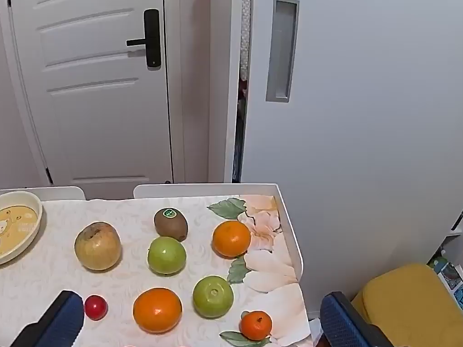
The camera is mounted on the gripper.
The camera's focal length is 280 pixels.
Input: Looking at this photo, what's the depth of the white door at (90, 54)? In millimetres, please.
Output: 1049 mm.
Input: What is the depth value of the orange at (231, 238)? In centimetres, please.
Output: 40 cm.
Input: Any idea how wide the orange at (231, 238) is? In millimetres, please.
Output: 58 mm.
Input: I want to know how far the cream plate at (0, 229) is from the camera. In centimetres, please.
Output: 45 cm.
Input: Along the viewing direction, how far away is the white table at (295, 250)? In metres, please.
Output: 0.39 m.
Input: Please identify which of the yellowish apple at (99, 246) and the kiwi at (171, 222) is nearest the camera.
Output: The yellowish apple.
